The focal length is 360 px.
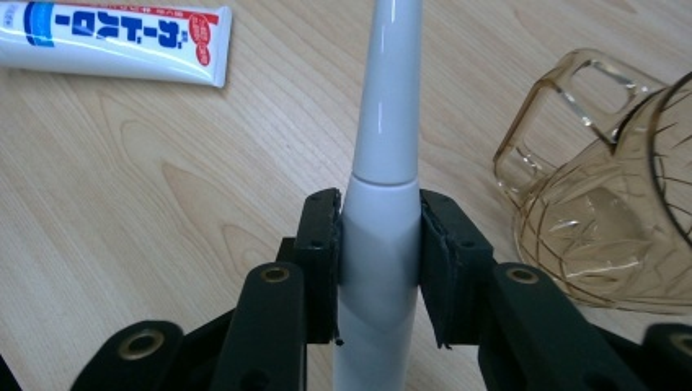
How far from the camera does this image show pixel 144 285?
195mm

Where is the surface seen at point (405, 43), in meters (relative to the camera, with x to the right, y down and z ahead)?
(0.013, -0.033, 0.077)

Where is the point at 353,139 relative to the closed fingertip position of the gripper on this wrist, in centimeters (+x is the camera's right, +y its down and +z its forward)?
(-0.4, -4.0, 10.0)

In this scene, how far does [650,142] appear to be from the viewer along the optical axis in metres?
0.101

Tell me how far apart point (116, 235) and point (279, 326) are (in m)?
0.191

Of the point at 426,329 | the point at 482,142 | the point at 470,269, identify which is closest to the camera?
the point at 470,269

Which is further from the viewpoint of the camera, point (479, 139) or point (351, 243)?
point (479, 139)

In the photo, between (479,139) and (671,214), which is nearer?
(671,214)

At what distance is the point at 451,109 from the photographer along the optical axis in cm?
21.4

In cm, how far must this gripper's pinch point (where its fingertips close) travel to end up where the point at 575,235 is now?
8.5

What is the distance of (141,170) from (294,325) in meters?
0.199

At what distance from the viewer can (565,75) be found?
5.00 inches

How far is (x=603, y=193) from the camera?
0.389ft

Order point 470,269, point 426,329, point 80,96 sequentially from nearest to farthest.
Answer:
1. point 470,269
2. point 426,329
3. point 80,96

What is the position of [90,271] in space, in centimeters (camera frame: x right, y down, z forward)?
(-14.4, 4.3, 19.8)

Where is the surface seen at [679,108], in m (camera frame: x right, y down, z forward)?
(0.110, -0.029, 0.116)

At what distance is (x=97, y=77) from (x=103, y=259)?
0.124m

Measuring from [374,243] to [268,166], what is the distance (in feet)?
0.450

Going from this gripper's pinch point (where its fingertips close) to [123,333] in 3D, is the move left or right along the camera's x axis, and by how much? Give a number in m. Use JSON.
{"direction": "left", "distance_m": 0.045}

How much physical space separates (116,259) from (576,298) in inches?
9.48

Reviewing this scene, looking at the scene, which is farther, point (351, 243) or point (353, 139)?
point (353, 139)

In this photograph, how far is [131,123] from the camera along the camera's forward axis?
0.735 ft

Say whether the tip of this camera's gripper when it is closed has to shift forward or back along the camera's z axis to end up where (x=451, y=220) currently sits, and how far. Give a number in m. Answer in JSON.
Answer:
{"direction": "back", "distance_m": 0.028}

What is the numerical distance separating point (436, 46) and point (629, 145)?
147 mm

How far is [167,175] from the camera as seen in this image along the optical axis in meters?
0.213

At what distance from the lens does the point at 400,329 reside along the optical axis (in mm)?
96

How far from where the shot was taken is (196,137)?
21.9cm
